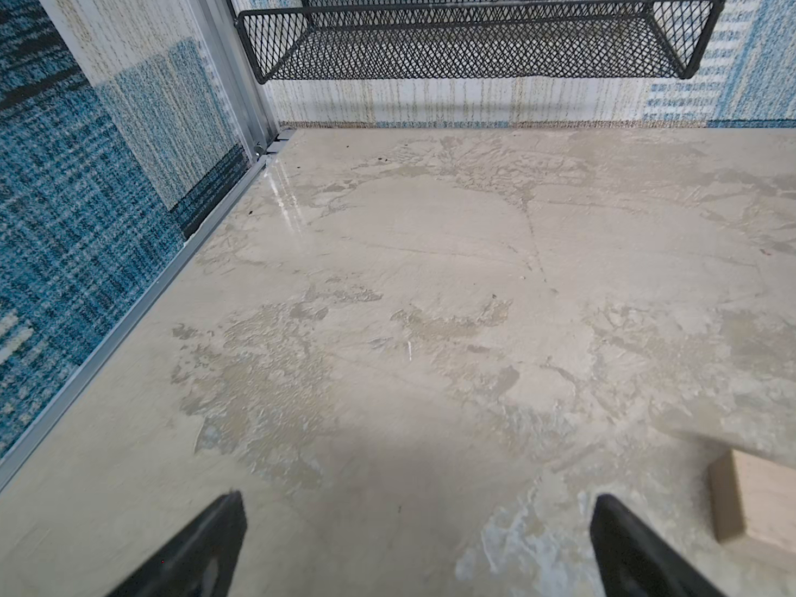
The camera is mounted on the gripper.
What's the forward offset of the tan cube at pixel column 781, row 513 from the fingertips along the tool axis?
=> Approx. 0.7 inches.
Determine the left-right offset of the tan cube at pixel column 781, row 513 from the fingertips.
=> Right by 5.1 inches.
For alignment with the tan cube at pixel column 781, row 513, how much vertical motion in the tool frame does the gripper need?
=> Down by 1.7 inches.
